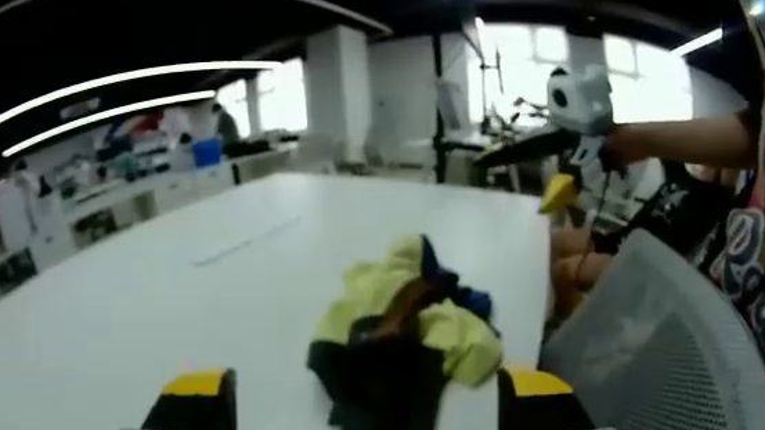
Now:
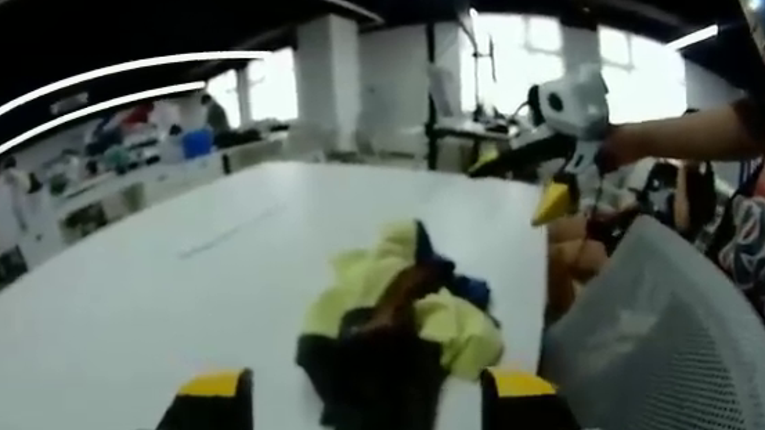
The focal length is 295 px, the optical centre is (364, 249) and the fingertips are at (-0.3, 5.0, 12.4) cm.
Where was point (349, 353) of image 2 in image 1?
[358, 358]
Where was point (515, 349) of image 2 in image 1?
[514, 357]
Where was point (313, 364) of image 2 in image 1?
[324, 368]
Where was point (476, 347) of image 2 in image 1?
[477, 355]
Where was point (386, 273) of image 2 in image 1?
[393, 284]
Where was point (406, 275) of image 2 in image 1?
[412, 287]
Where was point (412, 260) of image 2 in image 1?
[418, 273]
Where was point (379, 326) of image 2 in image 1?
[387, 334]
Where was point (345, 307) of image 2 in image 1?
[354, 316]
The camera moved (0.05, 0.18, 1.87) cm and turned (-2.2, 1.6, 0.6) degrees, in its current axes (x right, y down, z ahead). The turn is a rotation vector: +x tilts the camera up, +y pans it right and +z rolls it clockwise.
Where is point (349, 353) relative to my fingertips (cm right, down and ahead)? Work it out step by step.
Match in image 1: (358, 358)
Lens distortion: small
With the camera's turn undone = (358, 358) rotated by (2.2, -1.6, -0.6) degrees = (351, 345)
Parallax in y = 345 - 353 = -8 px, too small to triangulate
Depth ≈ 21.5 cm
Right of the camera ≈ -1.2 cm
Down from the camera ≈ 7.9 cm
From the fingertips = (right, down, depth) - fingertips = (-1.2, 7.9, 21.5) - (-0.3, 5.0, 12.4) = (-0.9, 2.9, 9.1) cm
Would closing now pinch that exact spot? no
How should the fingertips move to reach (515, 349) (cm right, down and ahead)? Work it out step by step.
Match in image 1: (514, 357)
Lens distortion: too large to triangulate
Depth ≈ 25.5 cm
Right of the camera ≈ 15.1 cm
Down from the camera ≈ 10.0 cm
From the fingertips = (right, down, depth) - fingertips = (15.1, 10.0, 25.5) - (-0.3, 5.0, 12.4) = (15.4, 5.0, 13.1) cm
Would closing now pinch that exact spot? no
